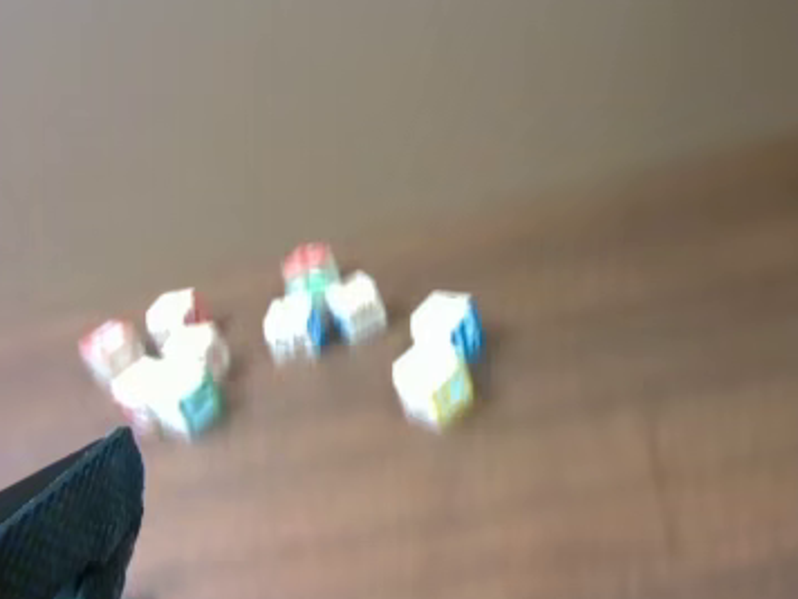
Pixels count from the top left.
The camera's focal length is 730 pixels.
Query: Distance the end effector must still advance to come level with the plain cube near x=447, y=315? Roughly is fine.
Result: That'd be 0.31 metres.
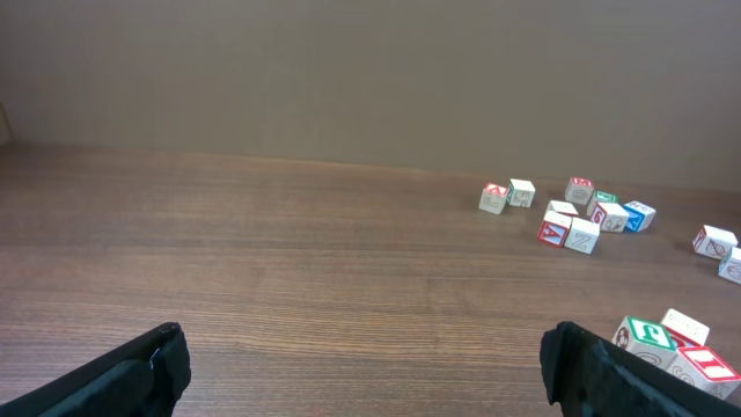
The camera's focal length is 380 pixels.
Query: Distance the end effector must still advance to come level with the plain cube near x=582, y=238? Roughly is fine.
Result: That'd be 0.31 metres.
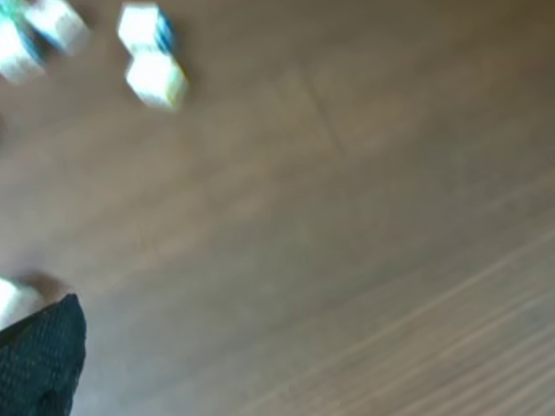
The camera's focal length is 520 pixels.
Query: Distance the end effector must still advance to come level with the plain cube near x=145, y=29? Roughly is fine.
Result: That'd be 0.36 metres.
